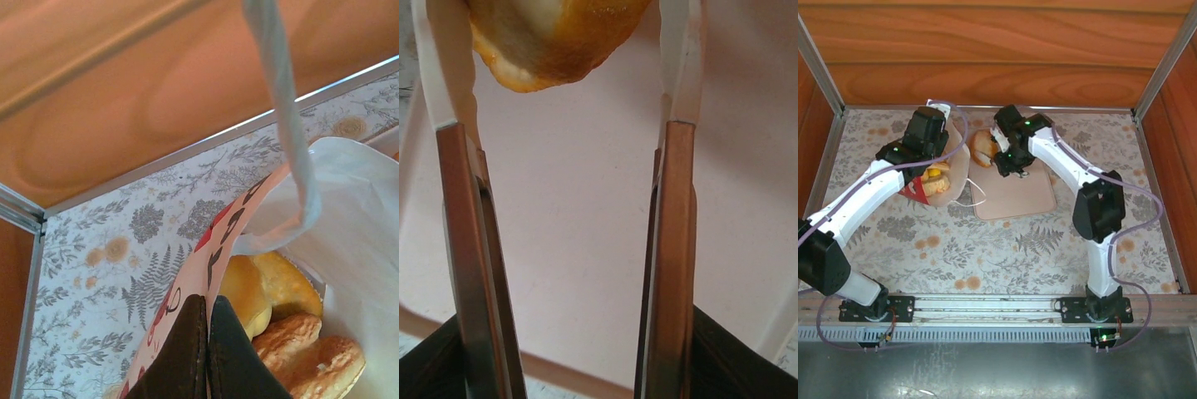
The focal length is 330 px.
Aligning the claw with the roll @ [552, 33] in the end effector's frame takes 0.8 centimeters to the left and 7.4 centimeters up.
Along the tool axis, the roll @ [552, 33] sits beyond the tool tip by 4.9 centimeters.
